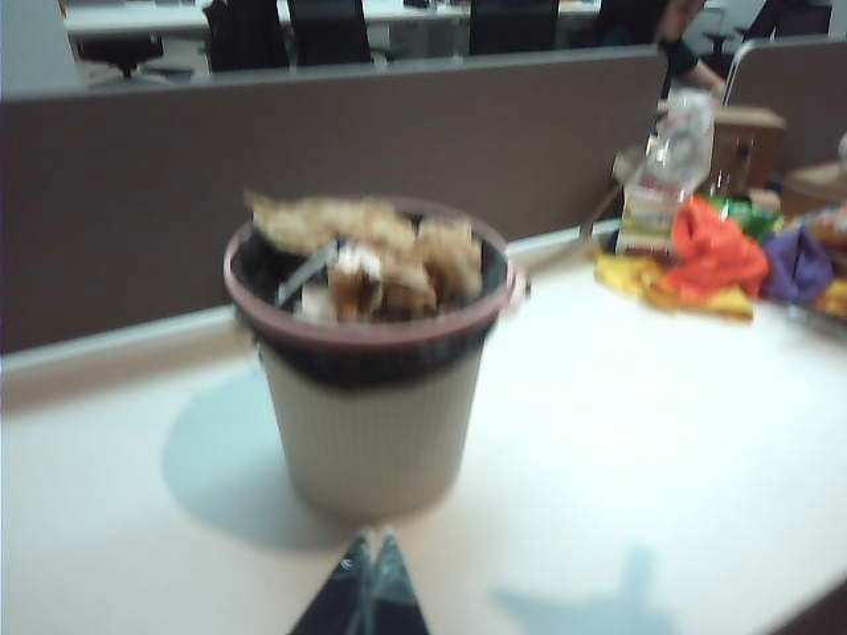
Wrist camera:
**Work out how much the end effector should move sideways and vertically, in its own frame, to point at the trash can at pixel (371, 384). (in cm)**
Left 4.2 centimeters and down 18.6 centimeters

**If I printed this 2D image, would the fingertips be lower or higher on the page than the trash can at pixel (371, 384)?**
Lower

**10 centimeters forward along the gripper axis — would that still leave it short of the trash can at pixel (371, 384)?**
Yes

